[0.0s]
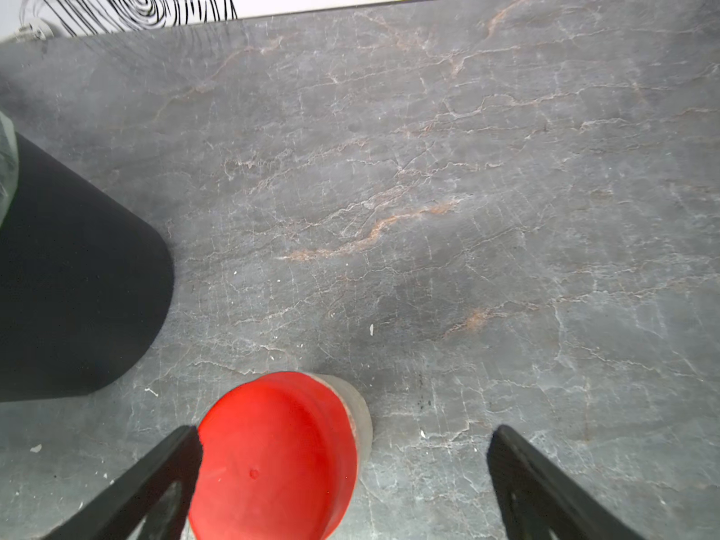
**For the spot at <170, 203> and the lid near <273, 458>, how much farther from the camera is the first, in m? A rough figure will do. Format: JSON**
{"answer_m": 0.21}

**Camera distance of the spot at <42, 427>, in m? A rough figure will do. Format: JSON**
{"answer_m": 0.27}

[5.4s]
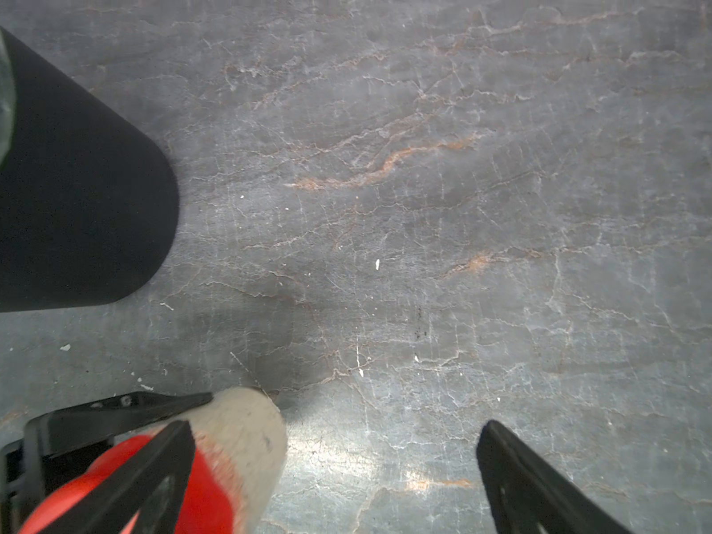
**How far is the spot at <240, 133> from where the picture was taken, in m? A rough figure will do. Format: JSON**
{"answer_m": 0.29}

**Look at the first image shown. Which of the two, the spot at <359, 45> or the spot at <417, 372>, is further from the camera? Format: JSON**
{"answer": "spot at <359, 45>"}

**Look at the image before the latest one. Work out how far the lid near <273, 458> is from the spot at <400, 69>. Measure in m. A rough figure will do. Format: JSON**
{"answer_m": 0.37}

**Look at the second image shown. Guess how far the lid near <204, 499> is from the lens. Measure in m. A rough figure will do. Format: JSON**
{"answer_m": 0.11}

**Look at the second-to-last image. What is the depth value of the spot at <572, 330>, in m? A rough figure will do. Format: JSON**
{"answer_m": 0.24}

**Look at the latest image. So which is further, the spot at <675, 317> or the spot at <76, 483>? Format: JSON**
{"answer": "spot at <675, 317>"}

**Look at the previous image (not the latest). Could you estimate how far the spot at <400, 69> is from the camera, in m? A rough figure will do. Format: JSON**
{"answer_m": 0.35}

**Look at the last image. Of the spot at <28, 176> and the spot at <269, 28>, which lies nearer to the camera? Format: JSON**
{"answer": "spot at <28, 176>"}

